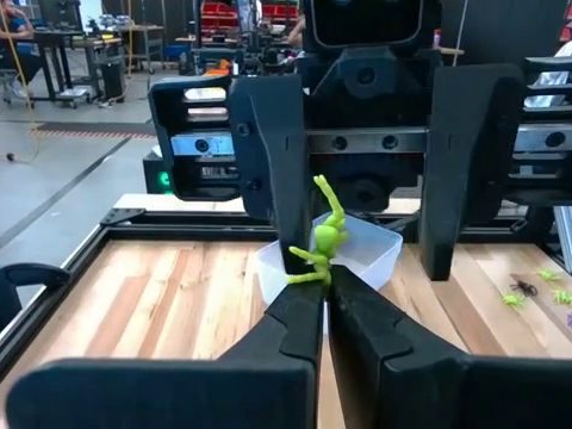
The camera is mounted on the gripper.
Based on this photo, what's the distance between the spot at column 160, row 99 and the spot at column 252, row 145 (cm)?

5.0 centimetres.

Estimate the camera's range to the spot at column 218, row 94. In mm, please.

172 millimetres.

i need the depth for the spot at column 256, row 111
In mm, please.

140 millimetres.

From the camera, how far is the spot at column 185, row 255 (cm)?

61.1 centimetres.

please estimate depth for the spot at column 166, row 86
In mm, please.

159 millimetres.

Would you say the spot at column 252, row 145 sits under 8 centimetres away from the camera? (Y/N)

N.

